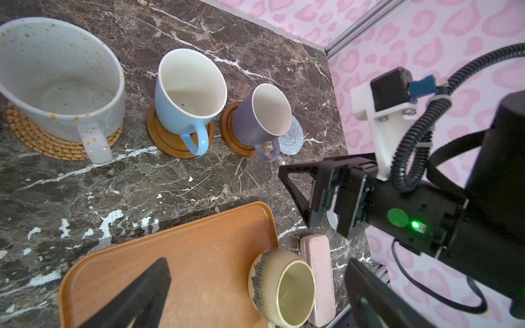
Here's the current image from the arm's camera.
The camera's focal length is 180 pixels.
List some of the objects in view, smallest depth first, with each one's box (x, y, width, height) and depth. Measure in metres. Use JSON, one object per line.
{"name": "large speckled white mug", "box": [0, 17, 125, 147], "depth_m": 0.227}
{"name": "light blue mug", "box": [155, 48, 72, 108], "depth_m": 0.288}
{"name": "round wooden coaster", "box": [146, 102, 69, 57], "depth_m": 0.294}
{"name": "orange tray", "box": [58, 202, 221, 126], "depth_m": 0.301}
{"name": "beige ceramic cup", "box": [248, 248, 67, 80], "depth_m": 0.327}
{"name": "round wooden coaster", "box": [219, 101, 38, 56], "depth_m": 0.353}
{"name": "purple mug", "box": [232, 83, 60, 79], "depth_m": 0.381}
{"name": "pink case", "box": [300, 234, 36, 93], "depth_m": 0.398}
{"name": "light blue coaster", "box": [278, 116, 26, 39], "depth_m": 0.451}

